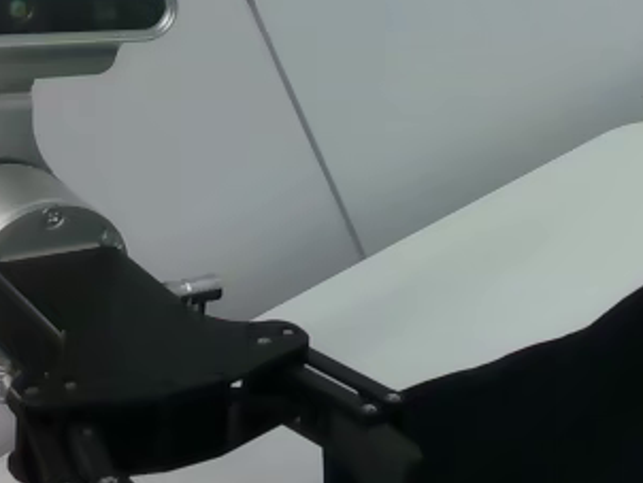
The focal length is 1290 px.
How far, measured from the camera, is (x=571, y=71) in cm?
93.4

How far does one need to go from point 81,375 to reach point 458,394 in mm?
264

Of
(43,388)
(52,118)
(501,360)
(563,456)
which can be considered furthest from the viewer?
(52,118)

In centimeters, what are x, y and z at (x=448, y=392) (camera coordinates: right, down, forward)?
(6.3, 7.5, 64.5)

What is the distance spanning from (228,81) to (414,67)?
0.132m

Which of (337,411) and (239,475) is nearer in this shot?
(337,411)

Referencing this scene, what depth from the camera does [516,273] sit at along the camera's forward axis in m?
0.744

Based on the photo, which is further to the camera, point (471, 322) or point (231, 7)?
point (231, 7)

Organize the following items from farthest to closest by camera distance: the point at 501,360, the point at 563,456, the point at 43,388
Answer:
the point at 501,360
the point at 563,456
the point at 43,388

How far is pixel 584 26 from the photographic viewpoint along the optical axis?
3.036ft

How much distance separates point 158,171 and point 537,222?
262 mm

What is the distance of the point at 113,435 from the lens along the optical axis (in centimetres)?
41.4

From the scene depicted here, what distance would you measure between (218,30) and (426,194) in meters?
0.195

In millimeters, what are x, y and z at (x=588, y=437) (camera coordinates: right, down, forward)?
(115, 84, 557)

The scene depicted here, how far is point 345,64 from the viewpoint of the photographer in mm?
892

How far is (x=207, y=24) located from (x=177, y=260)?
16.6 cm

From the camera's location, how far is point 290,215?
0.916m

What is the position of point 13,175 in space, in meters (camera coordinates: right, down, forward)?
(-0.121, -0.027, 0.520)

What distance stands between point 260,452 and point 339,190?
281mm

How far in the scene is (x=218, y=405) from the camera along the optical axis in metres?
0.423

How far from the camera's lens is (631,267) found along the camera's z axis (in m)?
0.692

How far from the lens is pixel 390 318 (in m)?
0.763

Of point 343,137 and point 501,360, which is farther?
point 343,137
